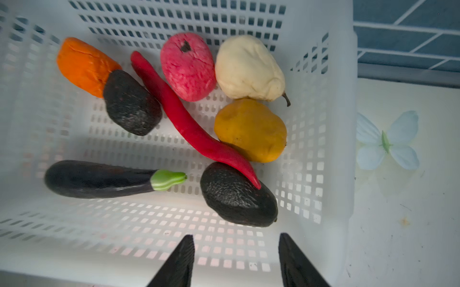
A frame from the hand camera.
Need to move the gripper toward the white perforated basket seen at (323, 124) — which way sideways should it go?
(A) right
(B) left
(A) right
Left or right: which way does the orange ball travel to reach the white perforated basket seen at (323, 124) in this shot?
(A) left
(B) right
(B) right
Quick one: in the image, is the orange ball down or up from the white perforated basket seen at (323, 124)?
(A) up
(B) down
(A) up
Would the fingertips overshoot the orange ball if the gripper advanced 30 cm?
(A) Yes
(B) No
(A) Yes
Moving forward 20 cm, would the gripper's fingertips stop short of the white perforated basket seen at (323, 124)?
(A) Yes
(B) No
(B) No
